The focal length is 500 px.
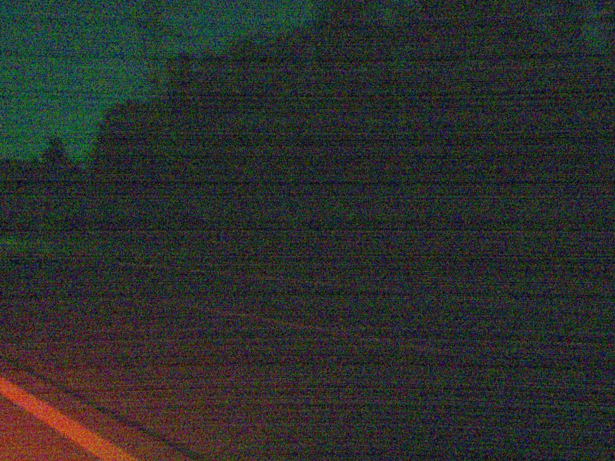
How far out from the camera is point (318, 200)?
43.1 meters

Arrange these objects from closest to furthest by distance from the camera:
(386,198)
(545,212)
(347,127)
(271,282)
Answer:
(271,282) → (545,212) → (386,198) → (347,127)

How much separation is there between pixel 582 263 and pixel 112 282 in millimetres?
10556

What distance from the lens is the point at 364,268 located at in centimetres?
1198

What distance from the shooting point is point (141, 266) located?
1744cm

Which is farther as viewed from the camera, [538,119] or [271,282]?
[538,119]

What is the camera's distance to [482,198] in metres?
33.1

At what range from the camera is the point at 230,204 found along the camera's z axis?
51962 mm

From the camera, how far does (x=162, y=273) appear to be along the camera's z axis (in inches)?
581

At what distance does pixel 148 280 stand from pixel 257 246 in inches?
128

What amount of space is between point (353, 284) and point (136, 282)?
5396 millimetres

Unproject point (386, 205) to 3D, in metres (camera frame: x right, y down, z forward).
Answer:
(6.19, -1.87, 39.16)

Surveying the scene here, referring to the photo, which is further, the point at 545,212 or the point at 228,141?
the point at 228,141

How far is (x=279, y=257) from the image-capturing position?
14.0 m

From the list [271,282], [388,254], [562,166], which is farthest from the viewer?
[562,166]

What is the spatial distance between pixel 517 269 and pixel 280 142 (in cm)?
3277

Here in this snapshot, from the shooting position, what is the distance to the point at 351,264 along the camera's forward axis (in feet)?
40.5

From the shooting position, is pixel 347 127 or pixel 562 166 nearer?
pixel 562 166

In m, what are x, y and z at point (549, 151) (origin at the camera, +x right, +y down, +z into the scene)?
(17.01, -5.41, 34.89)

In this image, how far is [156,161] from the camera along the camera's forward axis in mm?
59685

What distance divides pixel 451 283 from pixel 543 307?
7.75 feet

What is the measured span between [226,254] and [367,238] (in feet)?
16.3

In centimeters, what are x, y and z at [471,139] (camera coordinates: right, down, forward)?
(1203, -648, 3645)
